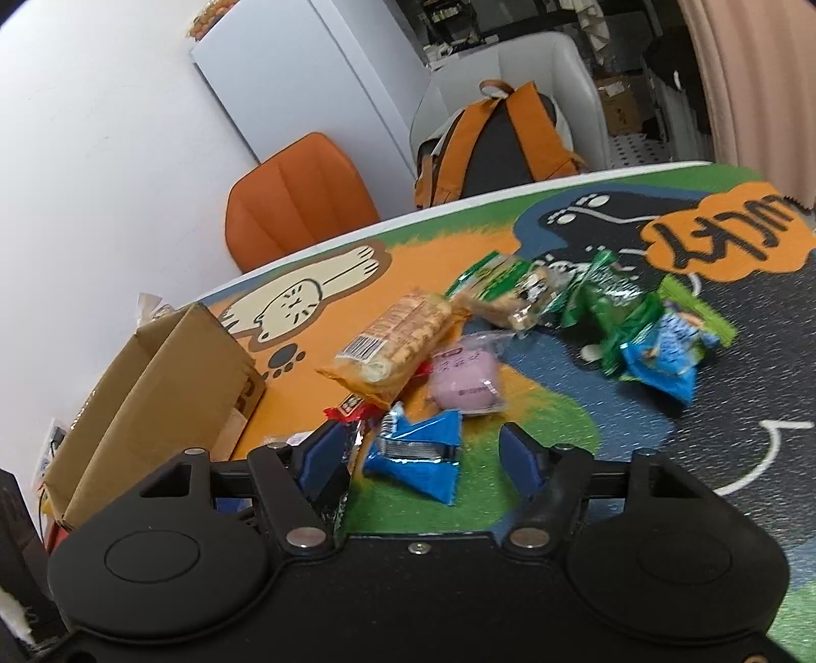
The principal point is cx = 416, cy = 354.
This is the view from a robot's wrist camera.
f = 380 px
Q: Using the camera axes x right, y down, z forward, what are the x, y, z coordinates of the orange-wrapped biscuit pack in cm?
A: -2.0, 1.3, 20.1
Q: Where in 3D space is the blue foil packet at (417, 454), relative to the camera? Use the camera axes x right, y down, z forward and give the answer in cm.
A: 0.0, 5.4, 16.8
